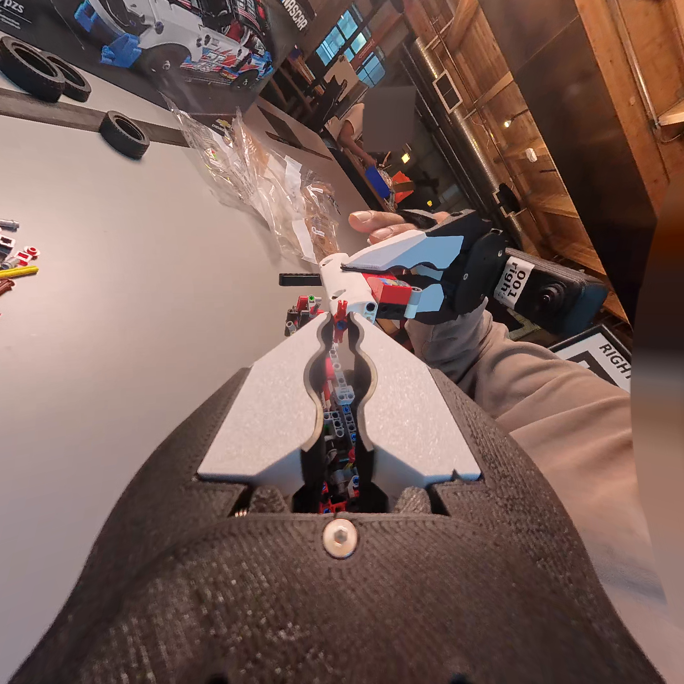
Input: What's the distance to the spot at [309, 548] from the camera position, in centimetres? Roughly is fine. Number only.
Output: 5
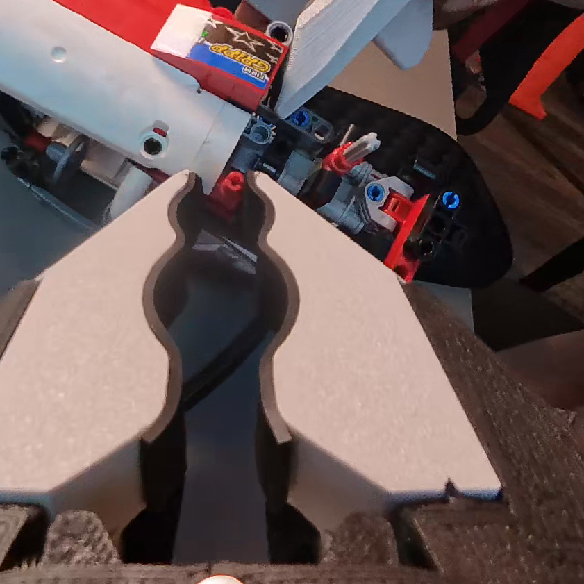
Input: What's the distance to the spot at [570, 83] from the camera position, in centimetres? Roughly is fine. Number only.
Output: 313
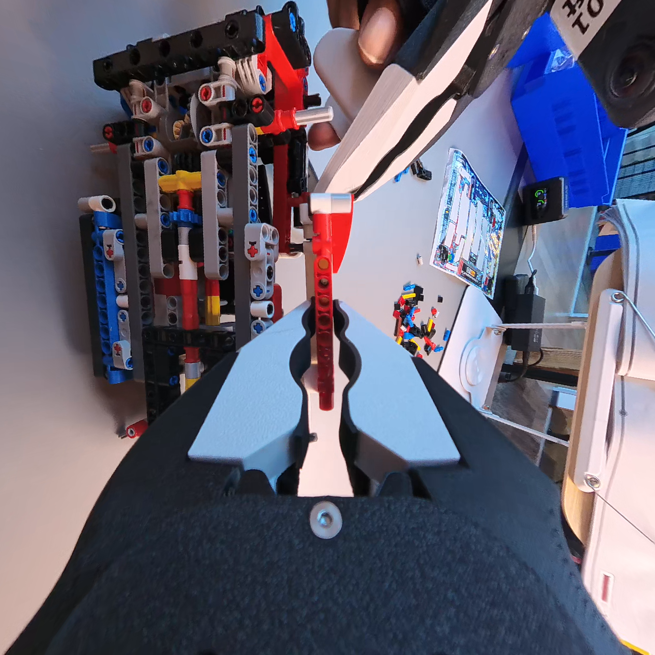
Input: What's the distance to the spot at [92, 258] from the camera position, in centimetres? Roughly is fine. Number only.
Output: 14
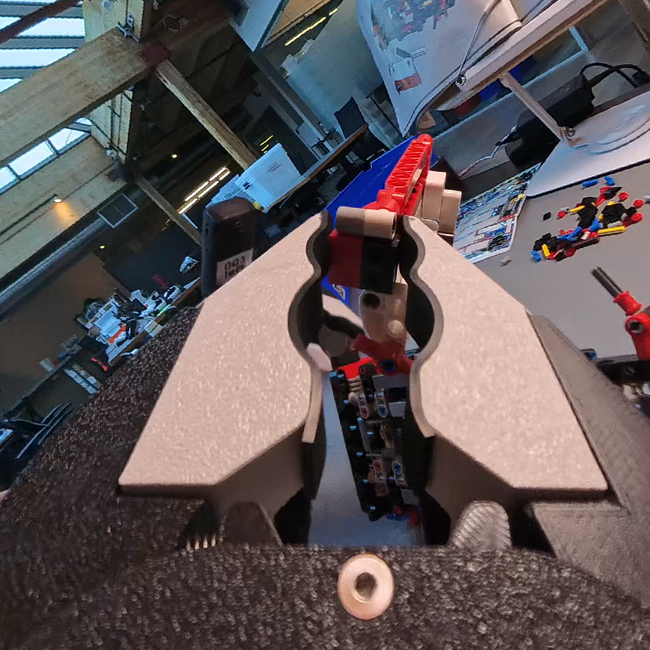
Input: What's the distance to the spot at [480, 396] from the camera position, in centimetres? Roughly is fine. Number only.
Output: 8
